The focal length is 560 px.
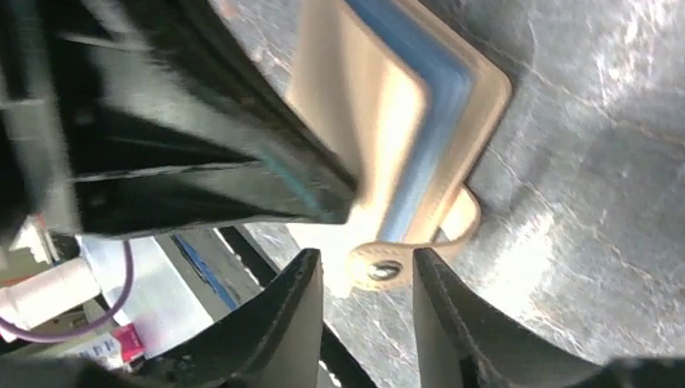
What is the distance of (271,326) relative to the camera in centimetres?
9.0

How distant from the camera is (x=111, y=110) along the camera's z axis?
0.472 feet

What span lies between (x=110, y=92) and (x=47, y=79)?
0.066ft

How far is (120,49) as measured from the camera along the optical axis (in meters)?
0.127

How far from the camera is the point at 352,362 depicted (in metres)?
0.303

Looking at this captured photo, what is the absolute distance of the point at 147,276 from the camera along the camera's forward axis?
61.7cm

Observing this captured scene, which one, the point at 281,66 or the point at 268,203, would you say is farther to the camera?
the point at 281,66

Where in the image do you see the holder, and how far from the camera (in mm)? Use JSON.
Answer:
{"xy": [395, 102], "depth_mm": 153}

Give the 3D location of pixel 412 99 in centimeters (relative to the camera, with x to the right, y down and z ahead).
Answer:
(1.9, -2.5, 14.7)

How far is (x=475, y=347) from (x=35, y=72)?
10.3 cm

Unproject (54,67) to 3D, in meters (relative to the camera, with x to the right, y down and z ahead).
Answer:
(-0.061, -0.027, 0.121)

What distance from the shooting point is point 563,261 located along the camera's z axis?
15.7 centimetres

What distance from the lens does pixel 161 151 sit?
0.501 feet

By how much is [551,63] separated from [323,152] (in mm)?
69

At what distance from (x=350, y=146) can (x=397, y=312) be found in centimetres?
9.4

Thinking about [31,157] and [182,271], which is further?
[182,271]

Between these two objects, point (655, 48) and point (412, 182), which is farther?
point (412, 182)

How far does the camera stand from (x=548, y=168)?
0.150 meters
